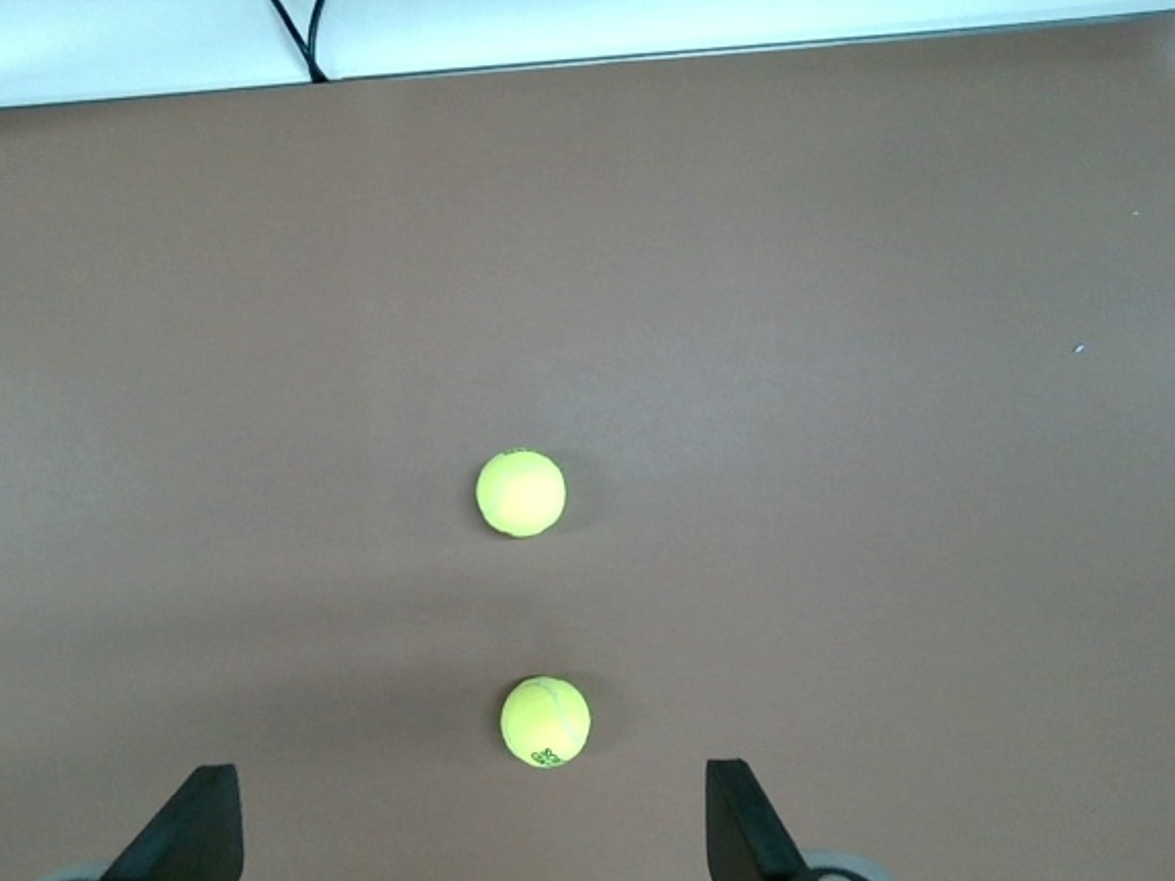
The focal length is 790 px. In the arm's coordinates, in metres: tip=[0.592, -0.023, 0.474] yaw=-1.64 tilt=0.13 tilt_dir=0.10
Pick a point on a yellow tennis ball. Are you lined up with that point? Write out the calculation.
Yellow tennis ball: at (546, 710)
Spot straight below the gripper: (521, 570)
Offset right in the picture ≈ 0.018 m
Offset up in the picture ≈ -0.099 m
Picture right, in the arm's axes = (cos(yaw), sin(yaw)) = (cos(-1.64), sin(-1.64)) = (-0.069, -0.998)
Picture up, in the arm's axes = (-sin(yaw), cos(yaw)) = (0.998, -0.069)
Move = offset right × picture right + offset up × picture up = 0.018 × (-0.069, -0.998) + (-0.099) × (0.998, -0.069) = (-0.100, -0.011) m
New position = tip + move = (0.592, -0.023) + (-0.100, -0.011) = (0.492, -0.034) m
Distance to move = √((-0.100)² + (-0.011)²) = 0.101 m
Lined up (within 0.02 m)? 0.101 ≥ 0.02, so no
